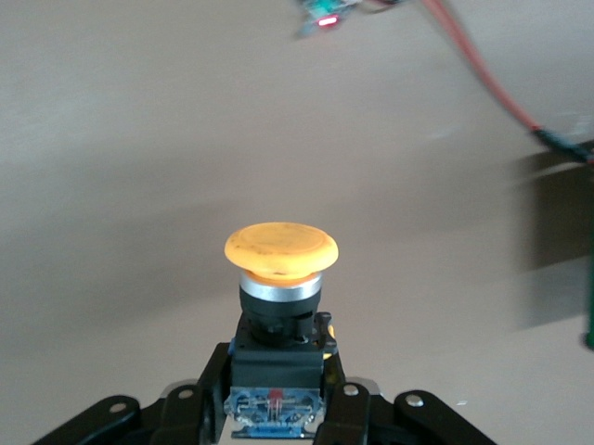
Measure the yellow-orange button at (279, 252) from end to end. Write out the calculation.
Real span ≈ 3.7 cm
Edges: (225, 252), (337, 252)
Apparent span = 337 − 225 = 112 px
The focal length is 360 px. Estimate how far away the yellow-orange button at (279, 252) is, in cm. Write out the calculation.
Depth = focal length × real span ÷ apparent span = 360 × 3.7 ÷ 112 = 11.9 cm
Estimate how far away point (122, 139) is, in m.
0.269
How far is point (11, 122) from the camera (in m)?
0.256
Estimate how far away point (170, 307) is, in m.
0.323
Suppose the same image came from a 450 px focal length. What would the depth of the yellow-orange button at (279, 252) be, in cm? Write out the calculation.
Depth = focal length × real span ÷ apparent span = 450 × 3.7 ÷ 112 = 14.9 cm
